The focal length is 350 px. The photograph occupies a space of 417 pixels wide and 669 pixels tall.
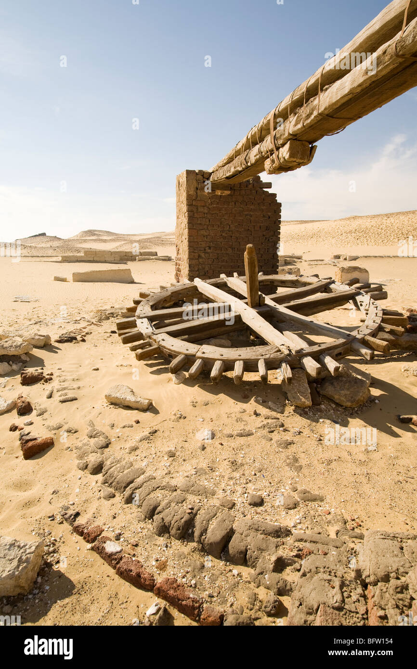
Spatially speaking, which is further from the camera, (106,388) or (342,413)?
(106,388)

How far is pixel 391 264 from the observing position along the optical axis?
18344 mm

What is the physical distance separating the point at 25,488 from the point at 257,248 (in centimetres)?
659

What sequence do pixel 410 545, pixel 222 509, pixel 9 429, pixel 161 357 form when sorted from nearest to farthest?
pixel 410 545 → pixel 222 509 → pixel 9 429 → pixel 161 357

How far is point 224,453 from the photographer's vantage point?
3168mm

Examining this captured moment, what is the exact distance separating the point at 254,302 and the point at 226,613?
385cm

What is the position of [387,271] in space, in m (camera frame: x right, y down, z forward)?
(8.03, -2.82, 15.78)

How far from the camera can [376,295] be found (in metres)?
6.39

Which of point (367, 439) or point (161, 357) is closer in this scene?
point (367, 439)

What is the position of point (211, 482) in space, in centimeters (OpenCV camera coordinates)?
(2, 118, 281)

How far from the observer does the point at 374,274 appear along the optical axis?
48.8 ft

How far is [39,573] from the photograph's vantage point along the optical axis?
7.09 feet

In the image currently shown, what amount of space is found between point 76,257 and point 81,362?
17904 millimetres

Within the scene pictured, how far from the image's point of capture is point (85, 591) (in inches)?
82.0

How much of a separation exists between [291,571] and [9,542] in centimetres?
172

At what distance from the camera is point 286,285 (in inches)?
274

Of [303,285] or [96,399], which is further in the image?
[303,285]

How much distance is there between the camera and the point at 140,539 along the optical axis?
7.85 ft

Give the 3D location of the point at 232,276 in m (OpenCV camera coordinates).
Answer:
(0.54, -1.31, 7.96)

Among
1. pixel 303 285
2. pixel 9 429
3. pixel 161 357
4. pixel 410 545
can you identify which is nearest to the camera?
pixel 410 545

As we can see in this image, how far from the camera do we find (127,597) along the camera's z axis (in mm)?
2057
